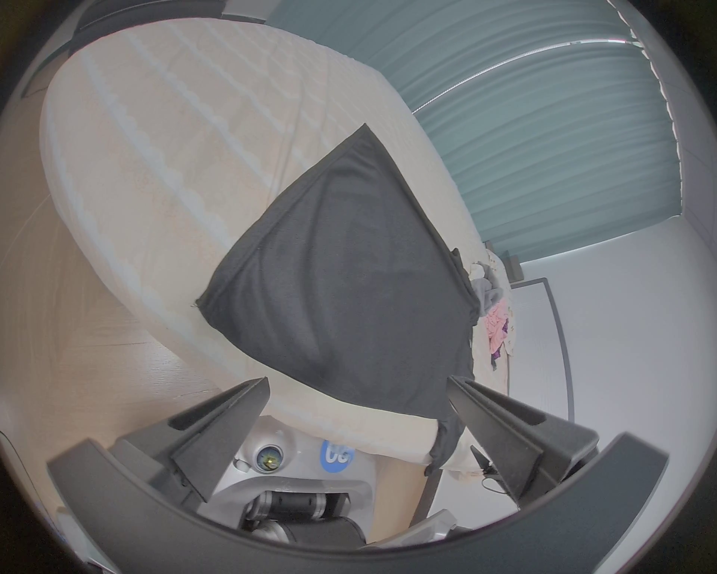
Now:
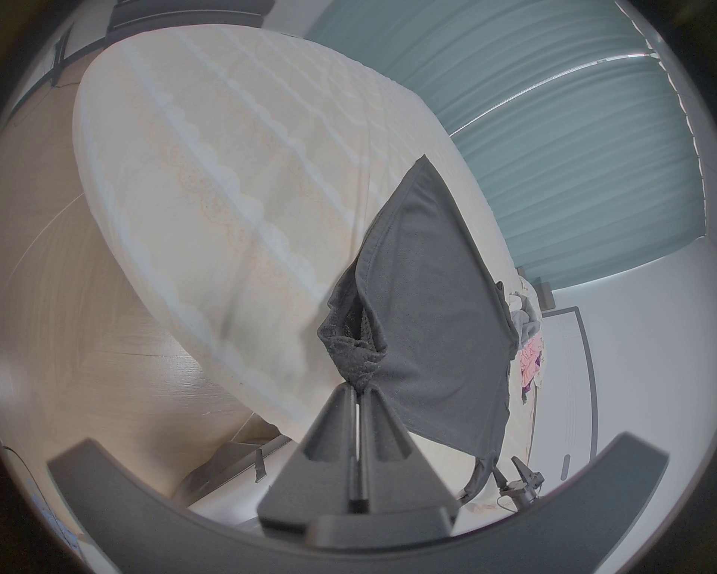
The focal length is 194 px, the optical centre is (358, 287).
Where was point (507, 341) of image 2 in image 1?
[467, 306]
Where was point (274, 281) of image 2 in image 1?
[189, 235]
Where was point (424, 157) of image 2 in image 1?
[364, 126]
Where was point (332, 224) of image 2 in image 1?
[248, 185]
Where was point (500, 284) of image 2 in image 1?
[456, 250]
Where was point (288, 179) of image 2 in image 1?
[208, 151]
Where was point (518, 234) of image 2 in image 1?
[484, 208]
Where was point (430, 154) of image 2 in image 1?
[377, 124]
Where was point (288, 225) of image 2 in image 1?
[204, 189]
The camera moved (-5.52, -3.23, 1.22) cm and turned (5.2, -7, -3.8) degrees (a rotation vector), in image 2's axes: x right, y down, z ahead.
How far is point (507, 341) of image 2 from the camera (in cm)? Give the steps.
Match in image 1: (467, 306)
Lens distortion: too large to triangulate
Depth ≈ 48.1 cm
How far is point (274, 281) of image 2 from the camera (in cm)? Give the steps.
Match in image 1: (189, 235)
Lens distortion: too large to triangulate
Depth ≈ 12.2 cm
